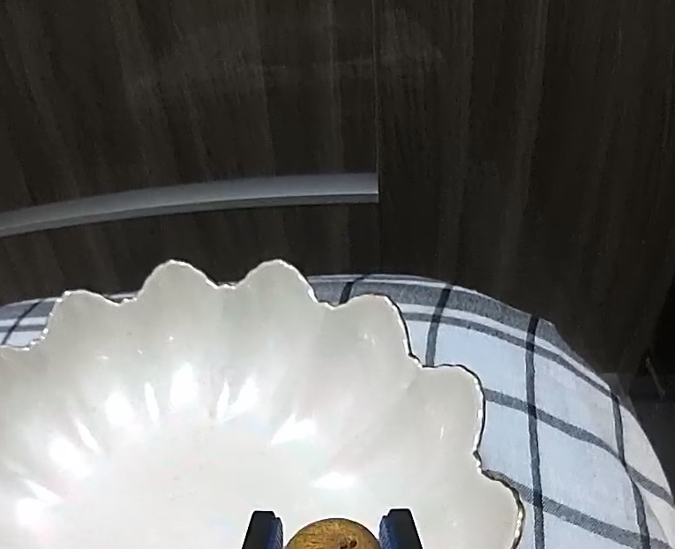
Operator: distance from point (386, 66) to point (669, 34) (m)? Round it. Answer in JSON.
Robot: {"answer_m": 0.32}
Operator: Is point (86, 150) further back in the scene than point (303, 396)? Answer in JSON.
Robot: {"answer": true}
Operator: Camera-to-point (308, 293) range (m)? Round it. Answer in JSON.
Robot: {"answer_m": 0.28}
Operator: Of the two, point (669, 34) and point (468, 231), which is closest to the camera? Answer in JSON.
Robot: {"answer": "point (669, 34)"}
